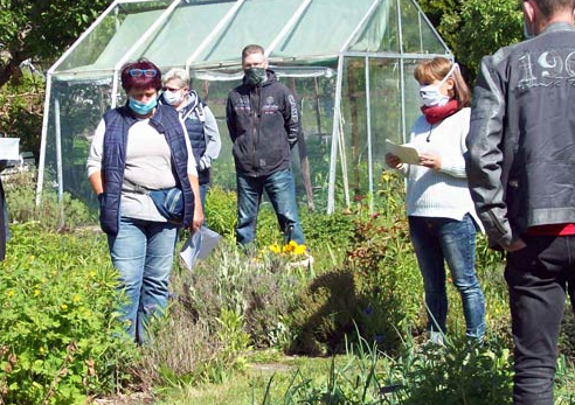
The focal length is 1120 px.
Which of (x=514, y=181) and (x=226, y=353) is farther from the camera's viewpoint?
(x=226, y=353)

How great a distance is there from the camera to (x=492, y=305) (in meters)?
7.03

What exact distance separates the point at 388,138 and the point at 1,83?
639 cm

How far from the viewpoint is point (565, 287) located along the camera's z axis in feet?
13.0

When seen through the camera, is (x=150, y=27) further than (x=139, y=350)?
Yes

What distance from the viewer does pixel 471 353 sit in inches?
168

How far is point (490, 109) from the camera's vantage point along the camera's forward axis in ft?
12.6

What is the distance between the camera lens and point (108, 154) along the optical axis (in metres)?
6.44

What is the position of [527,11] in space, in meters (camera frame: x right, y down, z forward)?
(0.85, -0.68, 4.01)

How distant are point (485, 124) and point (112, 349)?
112 inches

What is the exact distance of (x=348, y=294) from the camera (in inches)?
270

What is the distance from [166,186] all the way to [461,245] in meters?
1.75

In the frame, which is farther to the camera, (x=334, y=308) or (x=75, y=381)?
(x=334, y=308)

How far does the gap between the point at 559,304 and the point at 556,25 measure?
962 millimetres

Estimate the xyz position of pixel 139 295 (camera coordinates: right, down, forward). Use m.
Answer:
(-0.87, 0.55, 6.54)

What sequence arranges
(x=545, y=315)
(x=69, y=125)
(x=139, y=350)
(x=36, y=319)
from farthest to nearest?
(x=69, y=125), (x=139, y=350), (x=36, y=319), (x=545, y=315)

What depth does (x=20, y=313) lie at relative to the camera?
16.9 feet

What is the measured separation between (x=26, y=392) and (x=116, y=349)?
2.72 feet

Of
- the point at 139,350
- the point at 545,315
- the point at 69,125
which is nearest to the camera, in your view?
the point at 545,315

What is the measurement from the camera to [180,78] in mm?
9656

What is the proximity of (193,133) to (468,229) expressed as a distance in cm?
431

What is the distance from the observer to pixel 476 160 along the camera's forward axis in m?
3.79

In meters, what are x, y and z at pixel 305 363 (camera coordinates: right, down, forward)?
(0.11, 0.93, 6.43)
